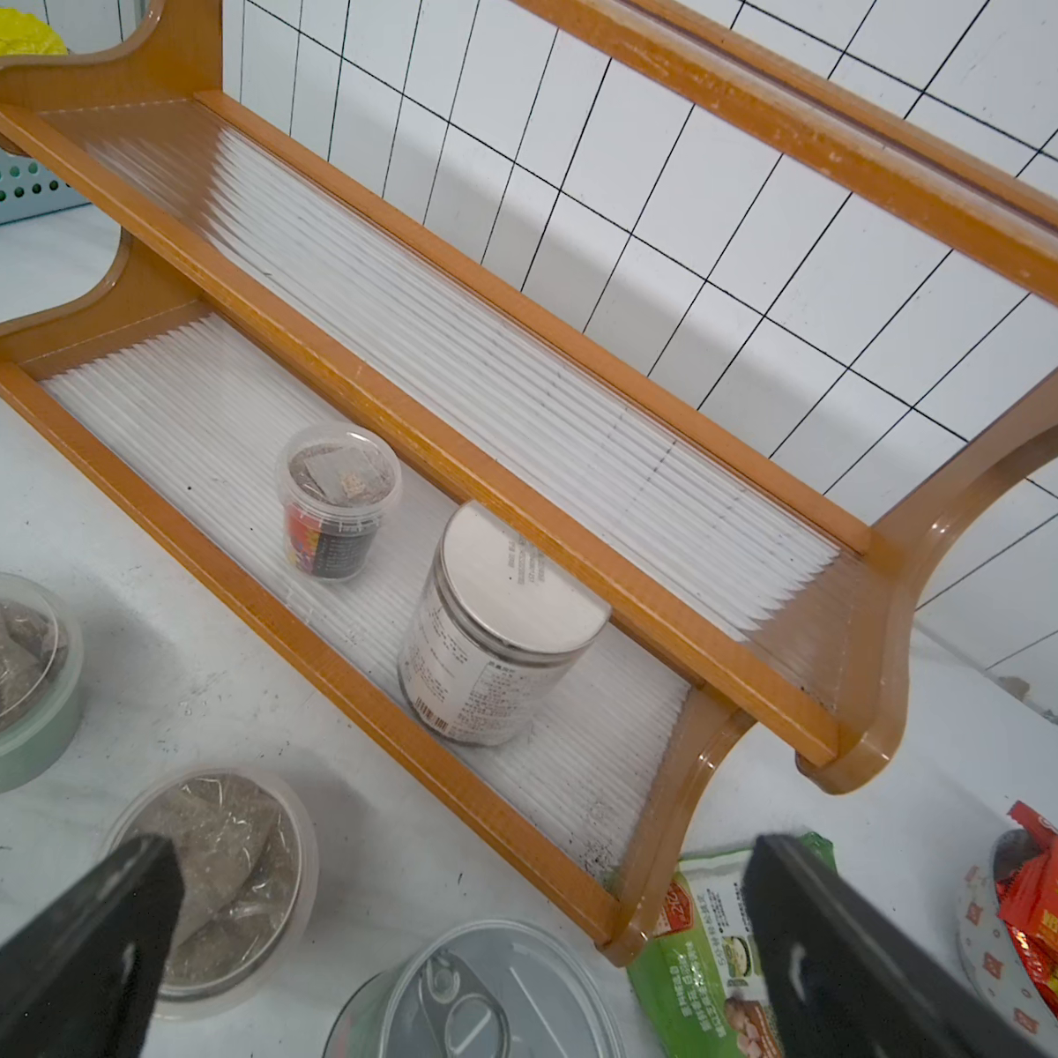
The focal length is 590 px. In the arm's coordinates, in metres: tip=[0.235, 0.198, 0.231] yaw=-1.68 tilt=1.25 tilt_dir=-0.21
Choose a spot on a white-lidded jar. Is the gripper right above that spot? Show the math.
White-lidded jar: at (506, 626)
Going straight down, the gripper lands at: (316, 1034)
Error right in the image ≈ 0.044 m
Error up in the image ≈ 0.118 m
Image right, in the arm's axes = (cos(yaw), sin(yaw)) = (cos(-1.68), sin(-1.68)) = (-0.109, -0.994)
Image up, in the arm's axes = (-sin(yaw), cos(yaw)) = (0.994, -0.109)
Move = error right × image right + error up × image up = 0.044 × (-0.109, -0.994) + 0.118 × (0.994, -0.109) = (0.112, -0.057) m
Target = tip + move = (0.235, 0.198) + (0.112, -0.057) = (0.347, 0.141) m
Length of the move = √(0.112² + (-0.057)²) = 0.126 m
Lined up (within 0.02 m)? 0.126 ≥ 0.02, so no
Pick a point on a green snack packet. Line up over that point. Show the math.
Green snack packet: at (700, 986)
Going straight down, the gripper lands at: (316, 1034)
Error right in the image ≈ 0.179 m
Error up in the image ≈ 0.023 m
Image right, in the arm's axes = (cos(yaw), sin(yaw)) = (cos(-1.68), sin(-1.68)) = (-0.109, -0.994)
Image up, in the arm's axes = (-sin(yaw), cos(yaw)) = (0.994, -0.109)
Move = error right × image right + error up × image up = 0.179 × (-0.109, -0.994) + 0.023 × (0.994, -0.109) = (0.003, -0.180) m
Target = tip + move = (0.235, 0.198) + (0.003, -0.180) = (0.238, 0.018) m
Length of the move = √(0.003² + (-0.180)²) = 0.180 m
Lined up before the move (within 0.02 m)? 0.180 ≥ 0.02, so no
